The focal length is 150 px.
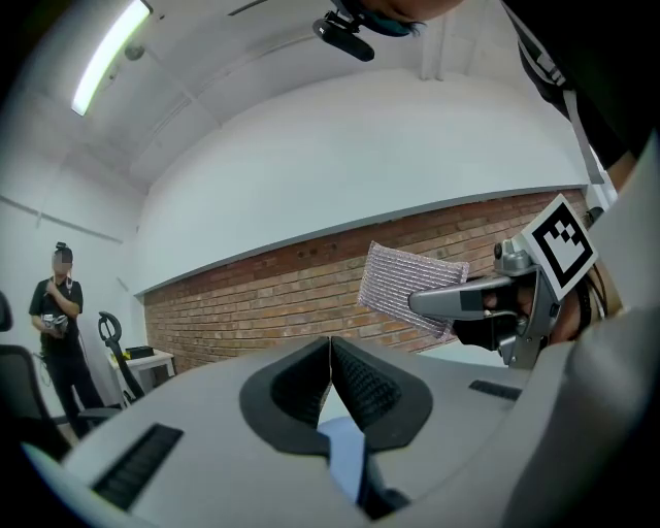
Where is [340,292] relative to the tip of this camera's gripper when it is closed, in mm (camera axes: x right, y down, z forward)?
(51, 106, 676)

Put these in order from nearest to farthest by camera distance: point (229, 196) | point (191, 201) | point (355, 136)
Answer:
point (355, 136) < point (229, 196) < point (191, 201)

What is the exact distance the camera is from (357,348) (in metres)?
0.087

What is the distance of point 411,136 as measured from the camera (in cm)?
72.0

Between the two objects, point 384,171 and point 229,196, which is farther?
point 229,196

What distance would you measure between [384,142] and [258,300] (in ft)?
3.930

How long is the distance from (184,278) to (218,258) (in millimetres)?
693

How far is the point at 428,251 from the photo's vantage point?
73.2 cm

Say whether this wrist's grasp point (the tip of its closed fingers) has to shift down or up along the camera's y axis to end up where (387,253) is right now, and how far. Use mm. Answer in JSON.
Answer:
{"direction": "up", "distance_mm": 63}

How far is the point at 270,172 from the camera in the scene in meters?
0.878

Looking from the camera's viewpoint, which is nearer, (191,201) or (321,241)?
(321,241)

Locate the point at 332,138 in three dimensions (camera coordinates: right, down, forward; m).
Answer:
(0.021, -0.773, 0.832)

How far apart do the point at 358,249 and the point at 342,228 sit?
14.4cm

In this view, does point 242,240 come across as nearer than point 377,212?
No

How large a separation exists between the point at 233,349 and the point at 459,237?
1.526m

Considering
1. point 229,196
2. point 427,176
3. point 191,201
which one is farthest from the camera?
point 191,201

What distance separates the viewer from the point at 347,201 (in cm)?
72.3

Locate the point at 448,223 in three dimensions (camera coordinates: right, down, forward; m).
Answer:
(0.663, -0.213, 0.735)

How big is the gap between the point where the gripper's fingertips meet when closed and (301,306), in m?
0.748

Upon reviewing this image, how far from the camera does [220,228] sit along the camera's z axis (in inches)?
34.90

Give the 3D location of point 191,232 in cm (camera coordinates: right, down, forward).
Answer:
(-107.0, -22.4, 96.7)

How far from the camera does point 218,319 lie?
0.927m

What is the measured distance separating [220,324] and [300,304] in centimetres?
64.6

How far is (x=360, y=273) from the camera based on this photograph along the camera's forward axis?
0.785m

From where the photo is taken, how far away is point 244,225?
0.837 m

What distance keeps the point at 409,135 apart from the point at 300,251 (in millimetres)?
967

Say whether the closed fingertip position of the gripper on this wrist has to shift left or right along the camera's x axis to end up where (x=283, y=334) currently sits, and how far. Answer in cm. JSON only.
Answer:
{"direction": "left", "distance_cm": 26.5}
